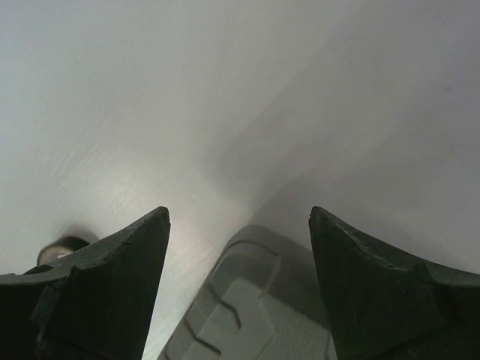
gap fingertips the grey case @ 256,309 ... 4.6 centimetres
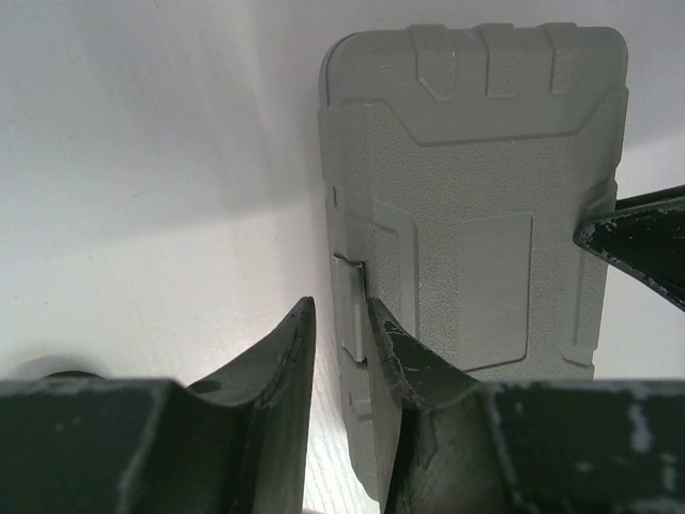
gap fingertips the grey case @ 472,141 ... 7.6 centimetres
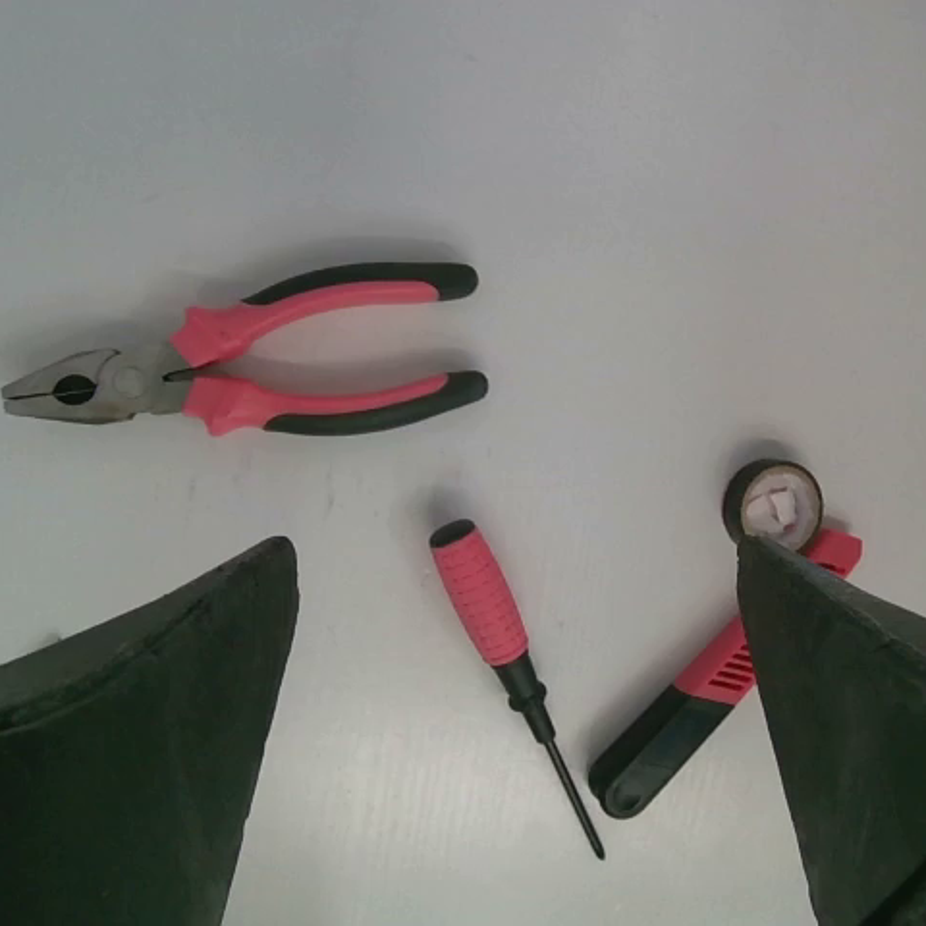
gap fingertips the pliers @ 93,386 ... 17.6 centimetres
